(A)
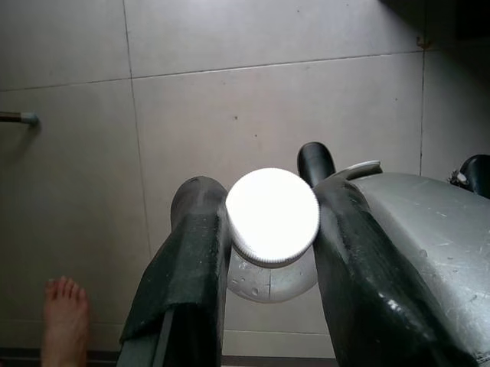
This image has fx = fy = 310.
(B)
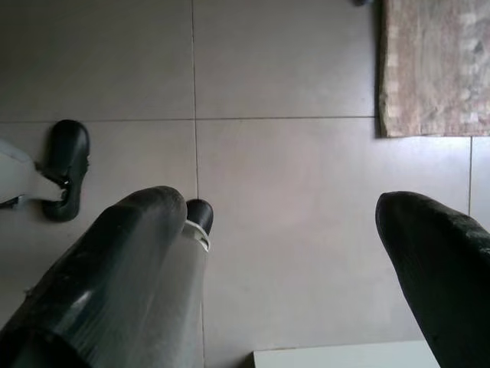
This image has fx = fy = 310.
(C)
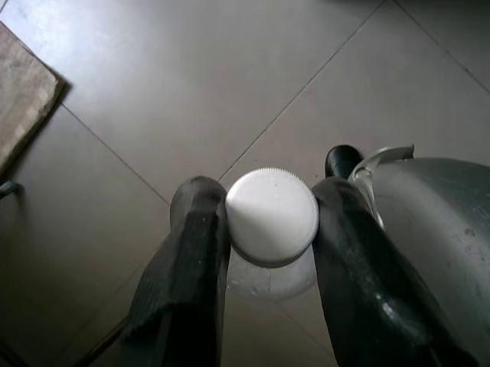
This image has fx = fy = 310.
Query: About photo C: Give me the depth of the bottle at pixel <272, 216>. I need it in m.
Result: Maybe 0.085 metres.
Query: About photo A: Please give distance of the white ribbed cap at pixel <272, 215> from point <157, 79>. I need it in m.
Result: Roughly 0.648 metres in a straight line.
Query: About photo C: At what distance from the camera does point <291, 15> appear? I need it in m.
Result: It's 0.599 metres away.
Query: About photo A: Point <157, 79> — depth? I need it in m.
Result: I'd say 0.659 metres.
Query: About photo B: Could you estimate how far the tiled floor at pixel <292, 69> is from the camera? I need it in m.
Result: About 0.615 metres from the camera.
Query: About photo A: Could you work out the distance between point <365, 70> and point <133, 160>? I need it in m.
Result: My estimate is 0.522 metres.
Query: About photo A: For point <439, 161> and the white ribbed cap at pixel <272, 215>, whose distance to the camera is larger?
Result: That's point <439, 161>.
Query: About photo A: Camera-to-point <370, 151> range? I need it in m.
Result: Roughly 0.620 metres from the viewpoint.
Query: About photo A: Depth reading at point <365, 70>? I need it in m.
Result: Roughly 0.602 metres.
